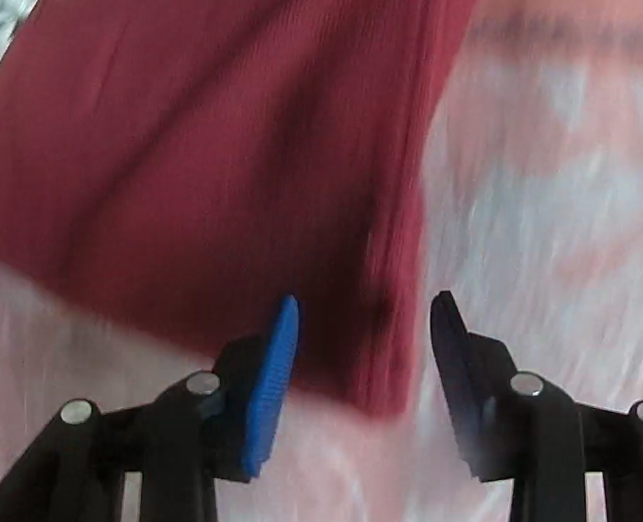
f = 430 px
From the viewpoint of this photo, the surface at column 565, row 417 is 68 millimetres away.
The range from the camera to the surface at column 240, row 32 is 200 millimetres.
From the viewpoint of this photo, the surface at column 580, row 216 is 134 millimetres away.
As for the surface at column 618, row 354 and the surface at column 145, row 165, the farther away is the surface at column 145, row 165.
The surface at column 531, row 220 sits 142 millimetres from the camera.
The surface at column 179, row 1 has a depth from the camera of 232 millimetres.
